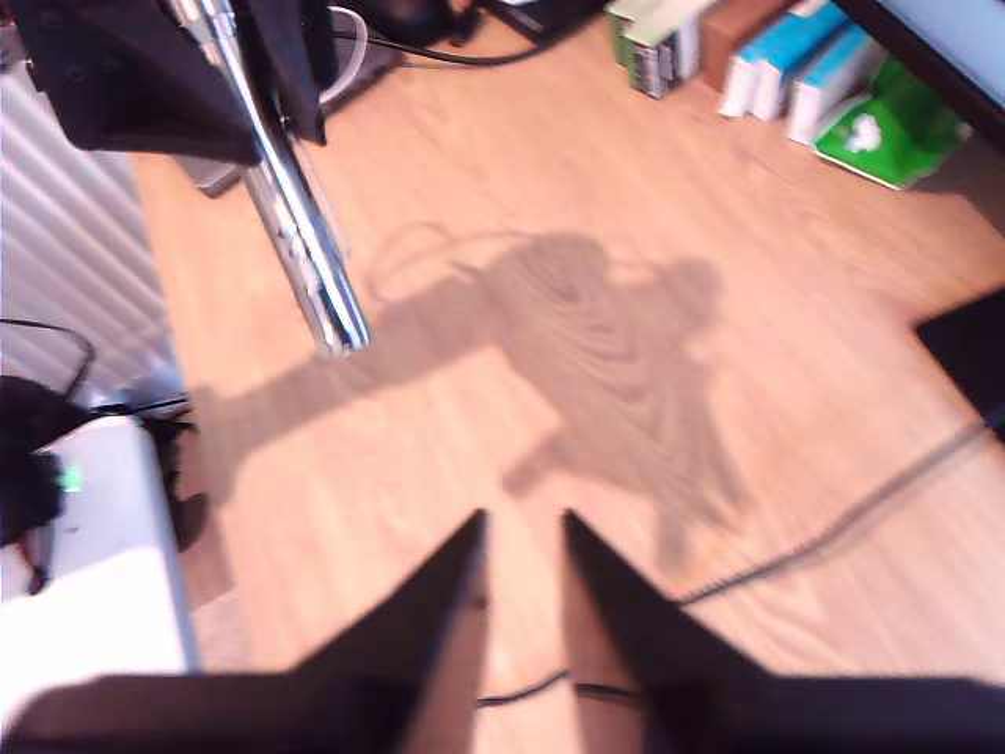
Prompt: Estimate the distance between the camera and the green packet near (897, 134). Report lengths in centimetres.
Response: 49.0 cm

